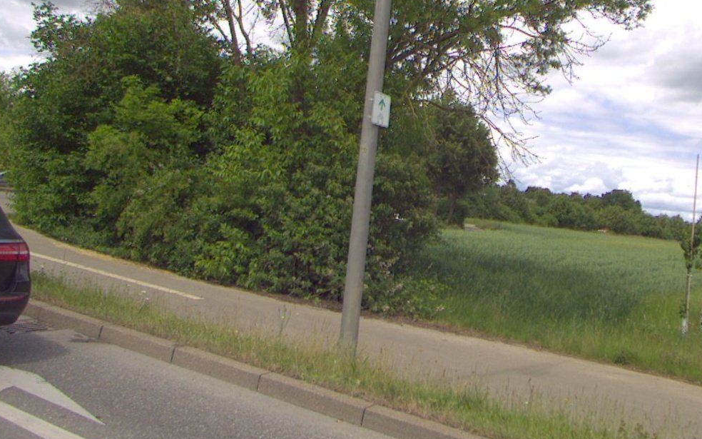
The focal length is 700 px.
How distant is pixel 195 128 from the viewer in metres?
17.9

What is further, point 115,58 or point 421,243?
point 115,58

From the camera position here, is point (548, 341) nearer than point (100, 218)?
Yes

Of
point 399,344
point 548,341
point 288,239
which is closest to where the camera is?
point 399,344

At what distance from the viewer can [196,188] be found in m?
14.9

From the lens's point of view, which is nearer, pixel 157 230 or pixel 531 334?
pixel 531 334

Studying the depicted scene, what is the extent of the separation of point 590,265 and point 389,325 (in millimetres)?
17870

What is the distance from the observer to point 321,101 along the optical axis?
15.8m

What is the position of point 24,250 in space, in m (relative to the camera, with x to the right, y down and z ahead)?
(-2.40, 0.22, 5.43)

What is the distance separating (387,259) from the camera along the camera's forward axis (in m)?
14.0

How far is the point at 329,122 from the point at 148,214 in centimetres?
400

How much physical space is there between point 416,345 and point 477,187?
55.7m

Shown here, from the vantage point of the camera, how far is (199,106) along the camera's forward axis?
1838cm

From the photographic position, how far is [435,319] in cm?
1257

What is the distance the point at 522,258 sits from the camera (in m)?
27.8

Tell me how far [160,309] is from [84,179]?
9340mm

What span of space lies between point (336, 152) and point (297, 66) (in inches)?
72.0

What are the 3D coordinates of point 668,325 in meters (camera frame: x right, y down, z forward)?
(6.55, 2.10, 14.03)

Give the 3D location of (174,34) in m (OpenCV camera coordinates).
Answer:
(-4.39, -4.46, 18.09)

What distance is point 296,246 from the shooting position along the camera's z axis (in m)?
13.1

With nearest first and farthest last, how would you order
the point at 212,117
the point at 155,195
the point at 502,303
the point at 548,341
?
the point at 548,341
the point at 155,195
the point at 502,303
the point at 212,117

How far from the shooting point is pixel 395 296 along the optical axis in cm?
1306

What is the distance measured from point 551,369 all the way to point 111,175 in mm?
11650
